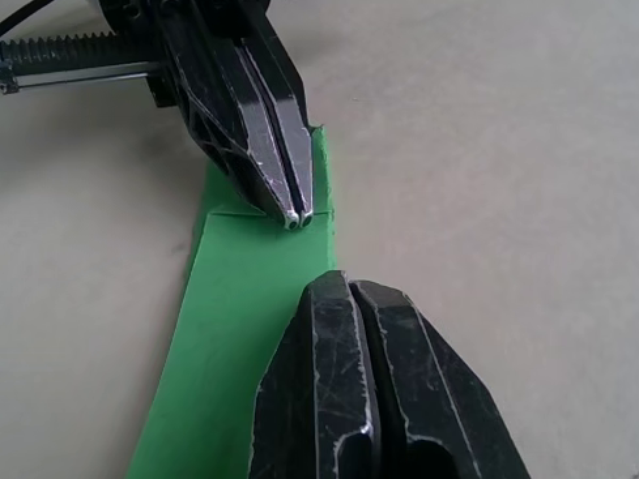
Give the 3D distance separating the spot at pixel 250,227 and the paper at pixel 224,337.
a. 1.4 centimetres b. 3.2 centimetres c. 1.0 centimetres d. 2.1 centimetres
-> b. 3.2 centimetres
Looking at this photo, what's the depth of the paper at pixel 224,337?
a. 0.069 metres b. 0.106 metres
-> b. 0.106 metres
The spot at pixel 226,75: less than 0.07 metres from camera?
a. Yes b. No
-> b. No
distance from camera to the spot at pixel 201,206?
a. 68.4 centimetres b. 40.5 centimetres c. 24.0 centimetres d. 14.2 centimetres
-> d. 14.2 centimetres
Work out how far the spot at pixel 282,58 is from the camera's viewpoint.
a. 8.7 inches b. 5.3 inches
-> b. 5.3 inches
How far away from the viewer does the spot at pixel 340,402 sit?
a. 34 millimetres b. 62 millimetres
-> b. 62 millimetres
